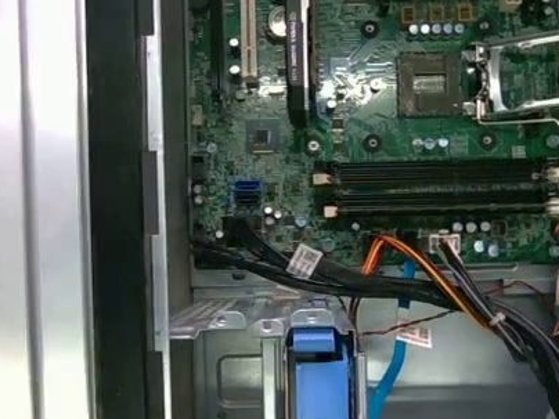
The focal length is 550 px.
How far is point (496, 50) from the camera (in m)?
0.352
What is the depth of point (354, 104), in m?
0.361
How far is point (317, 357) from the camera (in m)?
0.225
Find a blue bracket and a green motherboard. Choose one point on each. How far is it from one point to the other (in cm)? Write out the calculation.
Blue bracket: at (321, 357), depth ≈ 22.5 cm
Green motherboard: at (336, 87), depth ≈ 35.9 cm
Offset in the image plane ≈ 15.1 cm
Depth offset = 35.9 − 22.5 = 13.4 cm
Total distance = √(offset in the image plane² + depth offset²) = √(15.1² + 13.4²) = 20.2 cm
